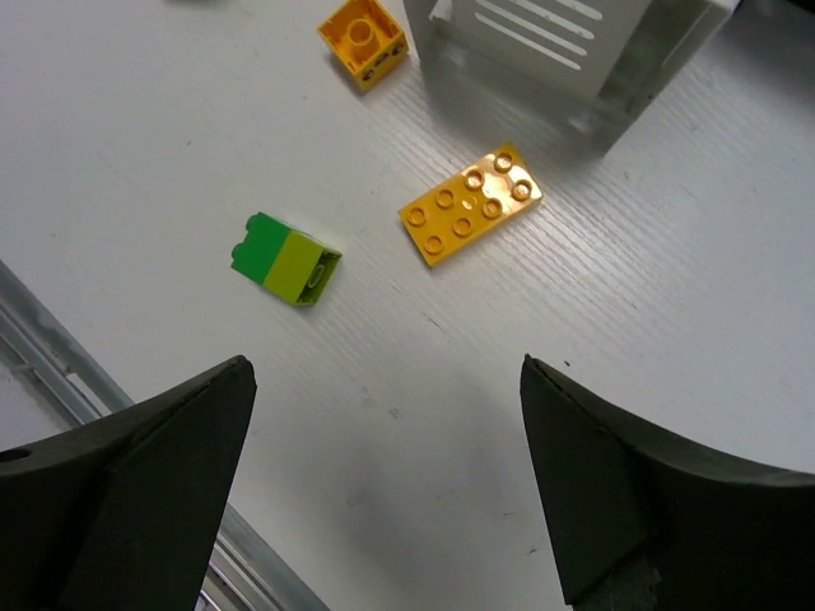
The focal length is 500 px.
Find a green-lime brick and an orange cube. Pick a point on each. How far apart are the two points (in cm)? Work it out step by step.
Green-lime brick: pixel (287, 259), depth: about 24.2 cm
Orange cube: pixel (363, 38), depth: about 25.2 cm
Difference across the image: about 11.9 cm
Depth difference = 25.2 - 24.2 = 1.0 cm
Total distance = sqrt(difference across the image^2 + depth difference^2) = sqrt(11.9^2 + 1.0^2) = 11.9 cm
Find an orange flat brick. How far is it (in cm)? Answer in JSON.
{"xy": [469, 204], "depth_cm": 23.8}
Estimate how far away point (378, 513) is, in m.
0.270
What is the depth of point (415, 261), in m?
0.264
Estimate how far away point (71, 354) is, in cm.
30.3
